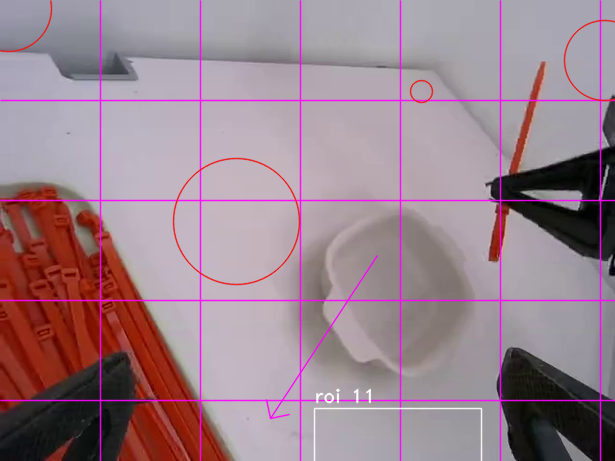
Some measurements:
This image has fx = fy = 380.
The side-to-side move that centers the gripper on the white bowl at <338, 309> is 0.02 m right.
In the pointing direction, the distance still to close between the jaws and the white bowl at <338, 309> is 0.17 m.
